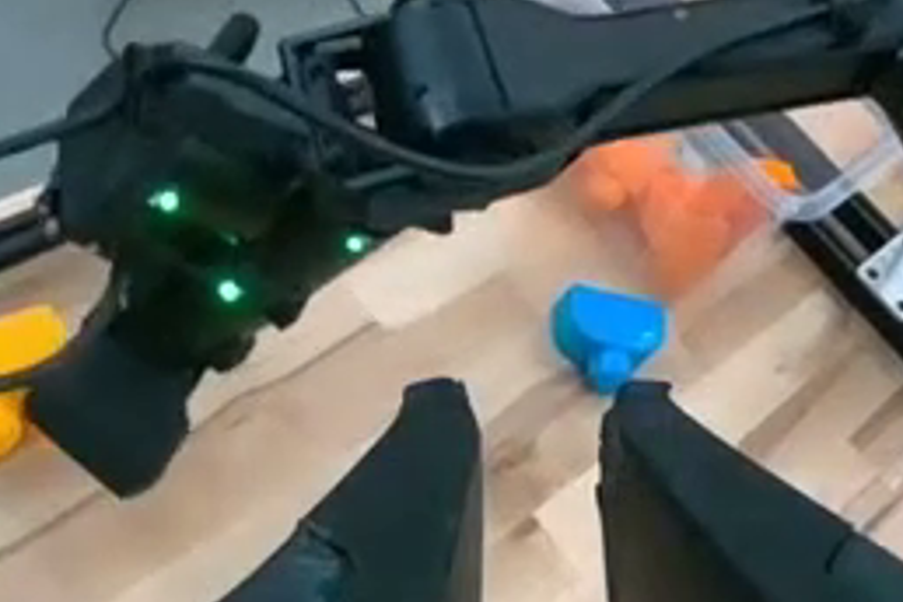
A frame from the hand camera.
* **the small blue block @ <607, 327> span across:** 0.064 metres
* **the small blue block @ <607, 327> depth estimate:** 0.693 metres
